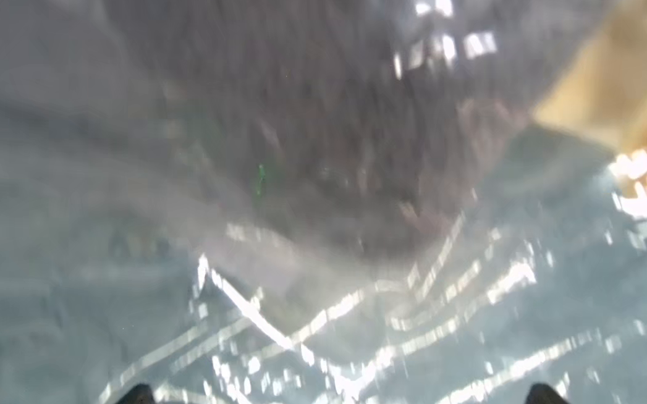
From this vantage point, how far off is pixel column 396, row 332? A rough figure will do.
145 millimetres.
Estimate the distance between the camera and pixel column 491, row 396. A rough figure will do.
158 millimetres.
Tell me if pixel column 545, row 375 is beyond 60 millimetres from the camera. Answer yes or no.
Yes.
Work out how far pixel column 417, row 387 is from the camera's viewpoint. A rough figure will do.
154 millimetres.
Pixel column 413, row 300 to pixel column 491, row 396, how far? A rough figure will do.
53 millimetres.
So how far away from us is pixel column 139, row 264 in this picture? A rough figure will do.
131 millimetres.
What distance is pixel column 170, row 262 from the camera at? A rough figure will do.
131 millimetres.
Please report the distance between the lens and pixel column 413, row 300. A rough figure will do.
141 millimetres.
